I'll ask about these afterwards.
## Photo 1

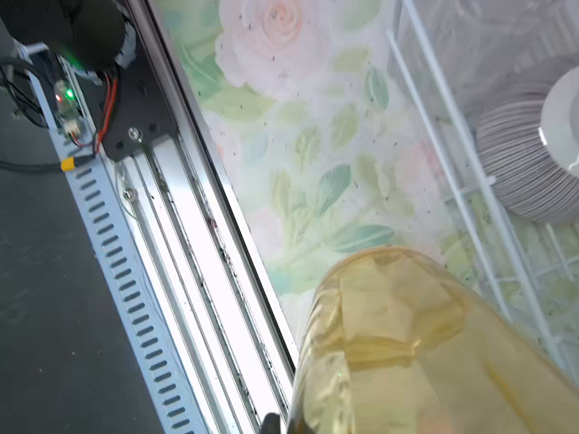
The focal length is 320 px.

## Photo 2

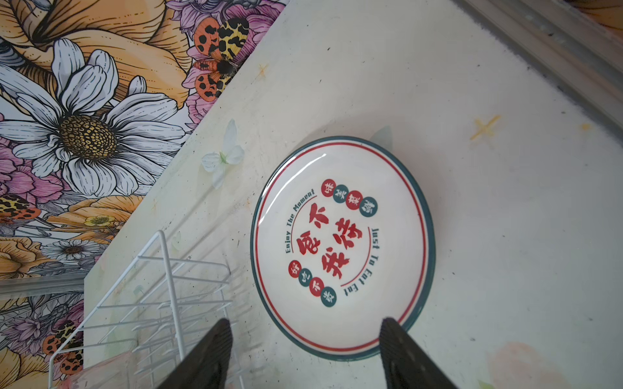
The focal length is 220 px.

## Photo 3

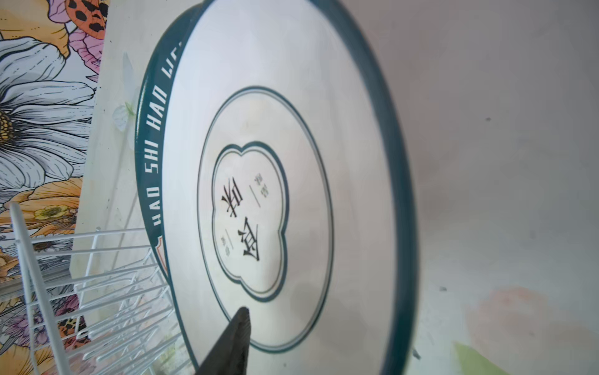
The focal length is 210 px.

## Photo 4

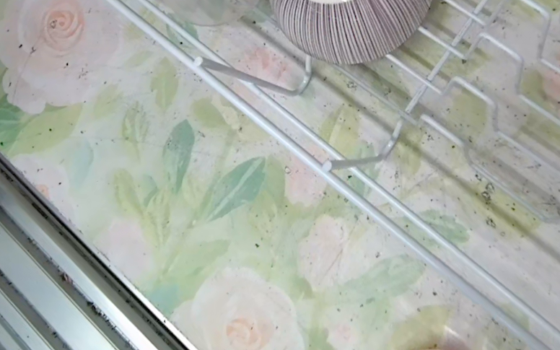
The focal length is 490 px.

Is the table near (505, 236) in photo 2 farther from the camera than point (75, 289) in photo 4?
No.
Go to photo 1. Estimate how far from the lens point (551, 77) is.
212 mm.
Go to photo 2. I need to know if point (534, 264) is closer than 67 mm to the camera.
No.
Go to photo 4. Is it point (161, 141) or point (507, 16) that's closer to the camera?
Point (507, 16).
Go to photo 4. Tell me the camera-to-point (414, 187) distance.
309 mm.
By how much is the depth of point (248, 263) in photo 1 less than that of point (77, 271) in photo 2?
453 mm.
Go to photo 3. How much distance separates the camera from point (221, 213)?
160 mm.
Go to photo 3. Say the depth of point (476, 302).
100 mm.
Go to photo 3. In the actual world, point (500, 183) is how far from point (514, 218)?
15 mm.
